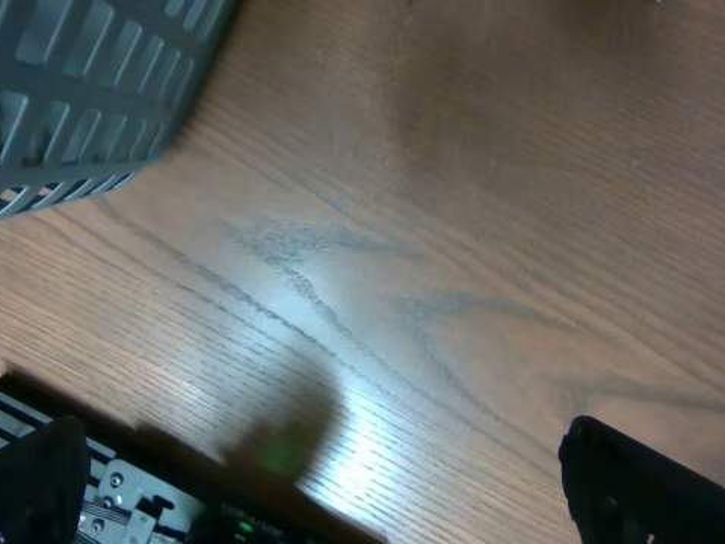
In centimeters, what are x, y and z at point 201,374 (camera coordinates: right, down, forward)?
(-10.9, 6.9, 32.3)

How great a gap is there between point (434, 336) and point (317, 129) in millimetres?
146

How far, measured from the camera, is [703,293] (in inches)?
11.90

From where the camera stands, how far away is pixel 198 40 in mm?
252

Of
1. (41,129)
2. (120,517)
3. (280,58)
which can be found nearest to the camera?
(41,129)

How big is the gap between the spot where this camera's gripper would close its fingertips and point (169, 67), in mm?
211

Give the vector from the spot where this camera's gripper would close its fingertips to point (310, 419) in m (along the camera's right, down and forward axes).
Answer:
(-0.026, 0.064, 0.231)

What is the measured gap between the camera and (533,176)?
11.59 inches

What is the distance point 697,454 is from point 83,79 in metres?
0.388

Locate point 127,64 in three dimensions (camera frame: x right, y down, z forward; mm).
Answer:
(-97, -86, 193)

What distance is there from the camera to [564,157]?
0.958 ft

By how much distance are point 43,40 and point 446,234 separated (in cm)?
22.4

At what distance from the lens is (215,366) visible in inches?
12.66

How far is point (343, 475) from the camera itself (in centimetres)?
33.1

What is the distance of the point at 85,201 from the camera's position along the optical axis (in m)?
0.305

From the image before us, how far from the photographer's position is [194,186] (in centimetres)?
30.2

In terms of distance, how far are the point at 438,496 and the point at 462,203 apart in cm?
19.3

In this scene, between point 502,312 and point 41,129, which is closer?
point 41,129

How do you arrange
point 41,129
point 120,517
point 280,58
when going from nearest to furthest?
point 41,129 < point 280,58 < point 120,517

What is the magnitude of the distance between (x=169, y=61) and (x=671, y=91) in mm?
269

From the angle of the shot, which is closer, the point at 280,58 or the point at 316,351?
the point at 280,58

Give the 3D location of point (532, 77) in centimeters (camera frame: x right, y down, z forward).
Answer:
(9.5, -11.0, 28.5)

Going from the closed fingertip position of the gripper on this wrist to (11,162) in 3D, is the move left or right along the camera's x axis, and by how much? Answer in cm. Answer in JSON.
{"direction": "left", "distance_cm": 11.2}

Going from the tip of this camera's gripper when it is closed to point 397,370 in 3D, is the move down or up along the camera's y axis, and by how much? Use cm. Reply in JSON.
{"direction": "down", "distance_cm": 2.9}

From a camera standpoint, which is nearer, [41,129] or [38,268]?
[41,129]

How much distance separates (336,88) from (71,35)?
16.2 cm

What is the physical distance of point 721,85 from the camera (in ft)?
0.930
